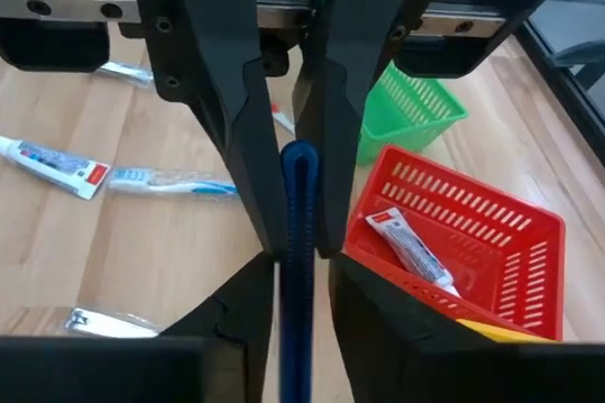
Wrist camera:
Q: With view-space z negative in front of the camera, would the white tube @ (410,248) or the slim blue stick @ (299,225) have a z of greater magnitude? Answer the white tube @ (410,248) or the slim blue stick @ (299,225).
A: the white tube
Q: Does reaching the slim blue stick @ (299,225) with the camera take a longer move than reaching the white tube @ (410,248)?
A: no
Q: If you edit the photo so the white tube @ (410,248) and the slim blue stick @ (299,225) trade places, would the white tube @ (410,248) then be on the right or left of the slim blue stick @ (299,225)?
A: left
